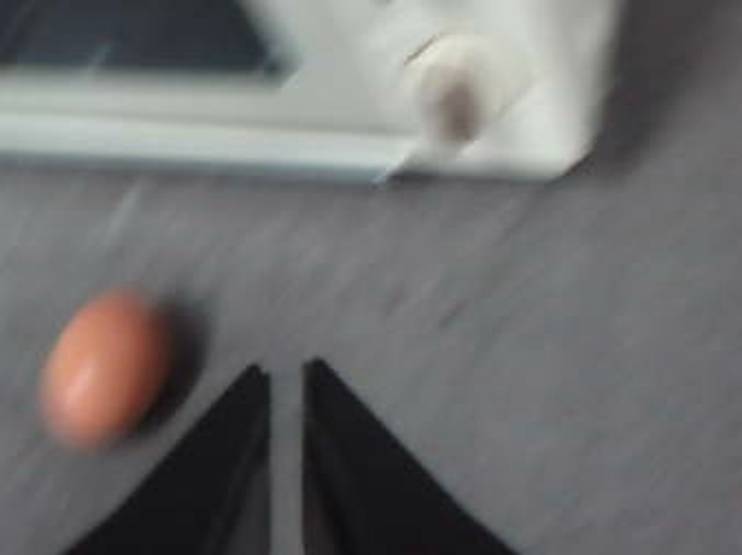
my fingertips and the egg, less than 50 cm apart?
yes
